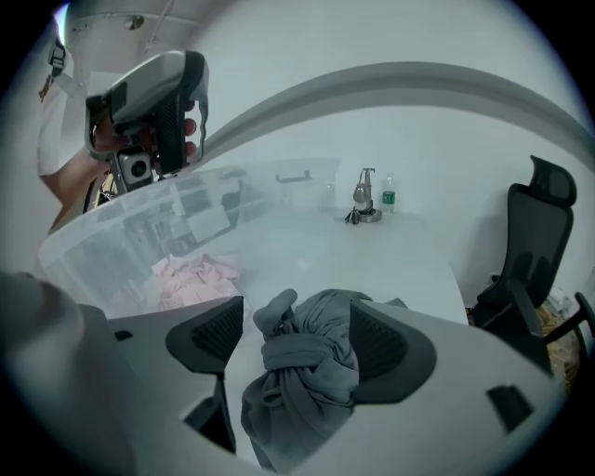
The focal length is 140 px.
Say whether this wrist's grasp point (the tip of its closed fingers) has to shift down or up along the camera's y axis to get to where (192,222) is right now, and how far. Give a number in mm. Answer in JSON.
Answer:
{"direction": "up", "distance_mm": 99}

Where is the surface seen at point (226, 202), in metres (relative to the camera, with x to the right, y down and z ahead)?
(-0.288, -0.140, 0.560)

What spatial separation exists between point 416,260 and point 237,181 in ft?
2.418

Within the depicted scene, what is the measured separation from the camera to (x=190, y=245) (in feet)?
1.529

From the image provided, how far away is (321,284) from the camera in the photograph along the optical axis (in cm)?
35.2

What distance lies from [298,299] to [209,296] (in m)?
0.205

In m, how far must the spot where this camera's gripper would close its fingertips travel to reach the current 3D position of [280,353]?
0.116

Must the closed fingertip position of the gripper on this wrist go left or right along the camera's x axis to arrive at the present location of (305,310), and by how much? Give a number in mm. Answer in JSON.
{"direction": "right", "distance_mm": 26}

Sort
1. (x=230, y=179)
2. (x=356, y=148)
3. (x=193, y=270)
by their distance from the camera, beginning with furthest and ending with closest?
(x=356, y=148) > (x=230, y=179) > (x=193, y=270)

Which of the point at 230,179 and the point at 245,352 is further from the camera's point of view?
the point at 230,179

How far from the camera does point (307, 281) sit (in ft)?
1.215

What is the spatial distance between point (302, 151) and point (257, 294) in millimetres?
846

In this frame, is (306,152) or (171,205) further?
(306,152)

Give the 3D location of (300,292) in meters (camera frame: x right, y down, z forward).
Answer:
(0.017, 0.145, 0.338)

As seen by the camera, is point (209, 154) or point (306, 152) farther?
point (209, 154)

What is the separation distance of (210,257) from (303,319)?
281mm

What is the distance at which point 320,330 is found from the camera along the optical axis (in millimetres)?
184

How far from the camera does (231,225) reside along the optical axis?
58.8 centimetres

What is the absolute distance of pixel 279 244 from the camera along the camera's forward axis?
1.882 feet

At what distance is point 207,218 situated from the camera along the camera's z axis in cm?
50.1

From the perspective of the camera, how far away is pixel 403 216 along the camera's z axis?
0.610 meters

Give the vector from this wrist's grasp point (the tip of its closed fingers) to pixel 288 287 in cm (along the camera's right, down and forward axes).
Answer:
(-0.7, 8.7, 25.3)

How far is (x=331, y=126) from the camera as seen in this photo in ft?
2.155

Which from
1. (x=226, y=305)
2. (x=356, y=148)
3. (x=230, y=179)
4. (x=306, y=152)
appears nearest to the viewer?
(x=226, y=305)

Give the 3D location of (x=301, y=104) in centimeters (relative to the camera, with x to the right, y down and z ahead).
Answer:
(4.7, -78.4, 66.7)

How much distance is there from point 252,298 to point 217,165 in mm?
1583

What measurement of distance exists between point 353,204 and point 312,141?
1.477ft
